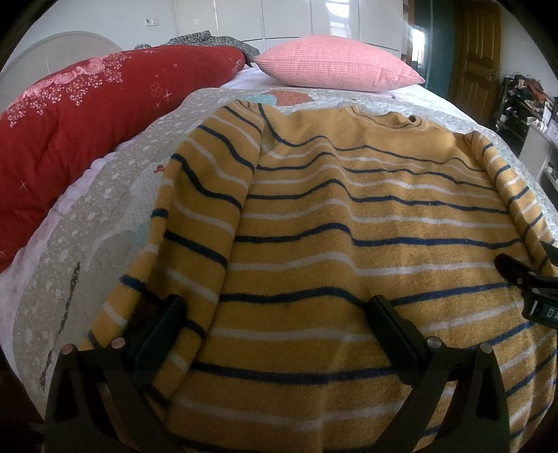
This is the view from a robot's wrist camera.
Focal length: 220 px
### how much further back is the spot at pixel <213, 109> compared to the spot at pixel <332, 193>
about 0.204 metres

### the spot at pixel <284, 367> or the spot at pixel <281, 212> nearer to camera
the spot at pixel <284, 367>

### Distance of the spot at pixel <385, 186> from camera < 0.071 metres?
no

